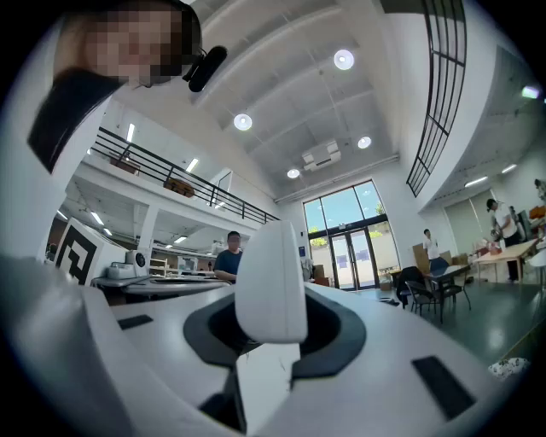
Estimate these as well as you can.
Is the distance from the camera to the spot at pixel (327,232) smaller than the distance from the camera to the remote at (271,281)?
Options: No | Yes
No
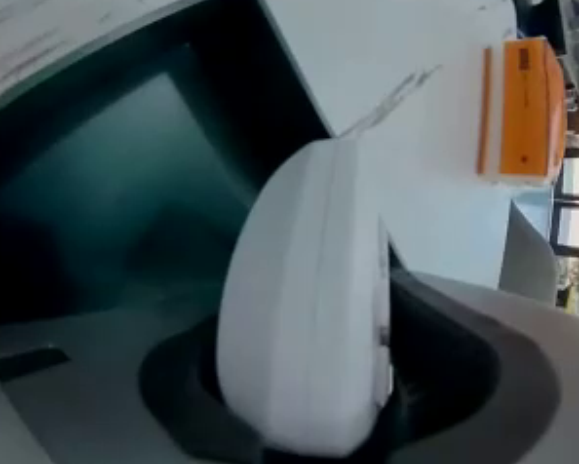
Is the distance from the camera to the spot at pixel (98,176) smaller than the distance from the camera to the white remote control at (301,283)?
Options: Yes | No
No
